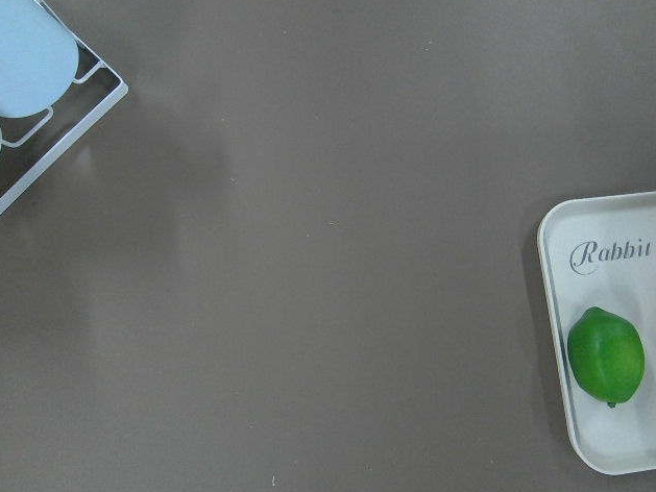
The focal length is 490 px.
1. Quick check: how far is pixel x=494, y=116 from pixel x=114, y=459, in centimeters?
41.4
2. Quick check: how far is pixel x=52, y=47 from pixel x=349, y=314, in centimeters?
27.5
3. Quick check: how far is pixel x=71, y=315 from pixel x=121, y=19, in centimeters?
25.0
4. How far away does pixel x=121, y=19 sit from the point where this was shot, in centimeters?
41.2
5. Distance of pixel x=52, y=47 from camera < 10 cm?
no
6. Find the depth of pixel x=71, y=315. Measure in centimeters.
38.0
7. Which is the more faraway one, pixel x=494, y=116 or pixel x=627, y=370?
pixel x=494, y=116
